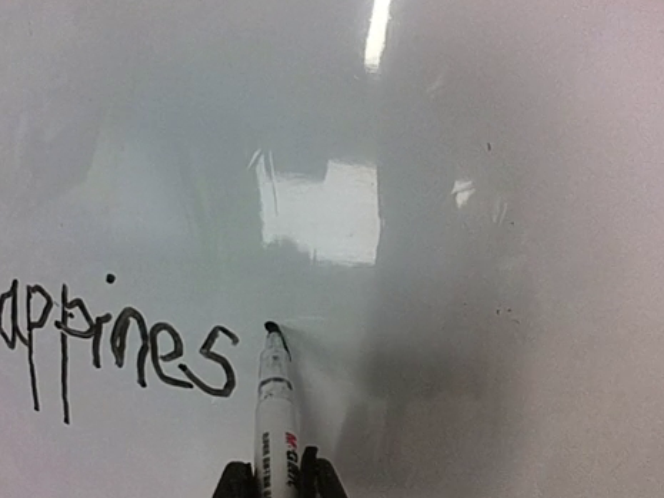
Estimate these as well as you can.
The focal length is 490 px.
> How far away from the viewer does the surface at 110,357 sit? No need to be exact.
Estimated at 157 mm.
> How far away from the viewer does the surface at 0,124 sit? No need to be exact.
Estimated at 149 mm.
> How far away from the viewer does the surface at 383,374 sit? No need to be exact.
Estimated at 142 mm.
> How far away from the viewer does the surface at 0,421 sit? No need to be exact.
Estimated at 173 mm.
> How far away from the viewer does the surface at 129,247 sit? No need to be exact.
Estimated at 148 mm.
